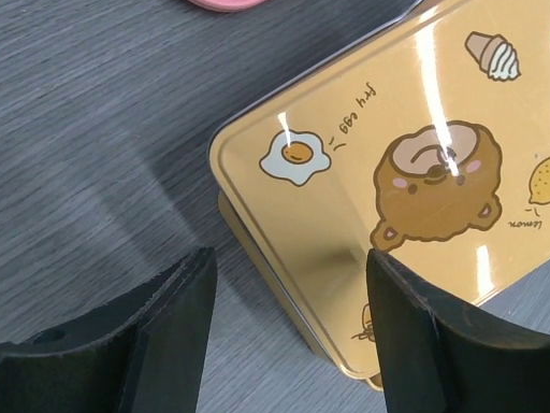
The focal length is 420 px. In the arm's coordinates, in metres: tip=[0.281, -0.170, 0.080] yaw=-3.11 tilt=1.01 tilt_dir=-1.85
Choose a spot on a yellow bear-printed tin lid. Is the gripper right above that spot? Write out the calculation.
Yellow bear-printed tin lid: at (464, 143)
Going straight down, the gripper lands at: (286, 256)
Gap right in the image ≈ 0.056 m
Gap up in the image ≈ 0.041 m
Image right, in the arm's axes = (cos(yaw), sin(yaw)) = (cos(-3.11), sin(-3.11)) = (-1.000, -0.032)
Image up, in the arm's axes = (-sin(yaw), cos(yaw)) = (0.032, -1.000)
Move = gap right * image right + gap up * image up = 0.056 * (-1.000, -0.032) + 0.041 * (0.032, -1.000) = (-0.055, -0.043) m
Goal = tip + move = (0.281, -0.170) + (-0.055, -0.043) = (0.226, -0.213) m
Distance to move = sqrt((-0.055)^2 + (-0.043)^2) = 0.070 m
Lined up (within 0.02 m)? 0.070 >= 0.02, so no
